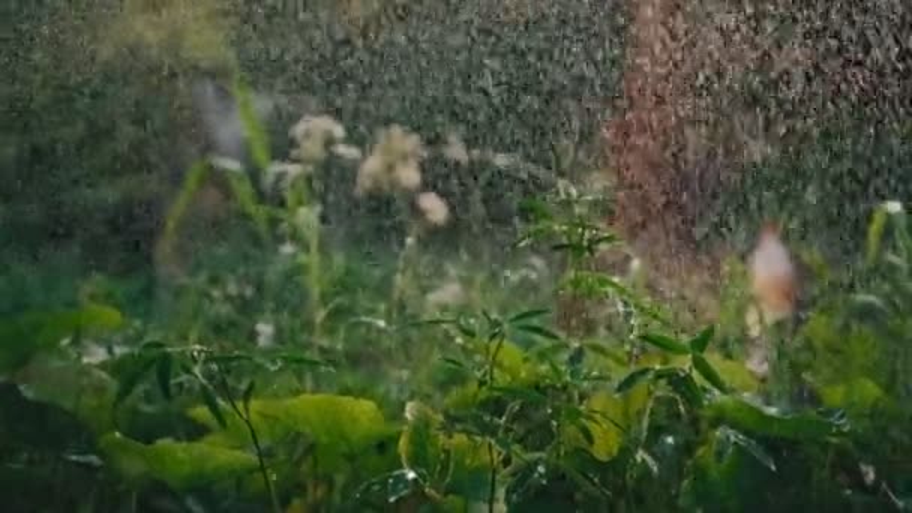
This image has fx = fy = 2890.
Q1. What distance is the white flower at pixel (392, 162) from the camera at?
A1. About 232 centimetres

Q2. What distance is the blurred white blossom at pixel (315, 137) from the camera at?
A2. About 232 centimetres

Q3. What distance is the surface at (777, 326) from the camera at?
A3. About 237 centimetres

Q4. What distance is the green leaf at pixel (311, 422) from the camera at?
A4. About 211 centimetres

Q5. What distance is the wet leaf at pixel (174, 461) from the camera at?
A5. About 208 centimetres

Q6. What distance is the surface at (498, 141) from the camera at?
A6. About 233 centimetres

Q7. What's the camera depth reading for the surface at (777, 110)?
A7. About 237 centimetres

